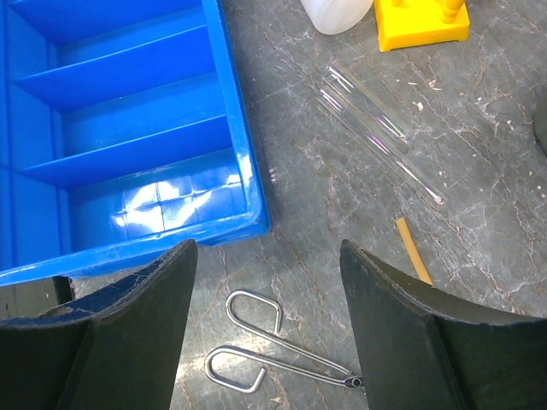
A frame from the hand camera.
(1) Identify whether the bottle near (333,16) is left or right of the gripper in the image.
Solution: Confirmed: right.
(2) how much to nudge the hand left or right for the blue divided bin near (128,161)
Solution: 0.121 m to the left or so.
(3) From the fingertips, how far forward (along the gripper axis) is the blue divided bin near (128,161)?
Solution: 0.135 m from the fingertips.
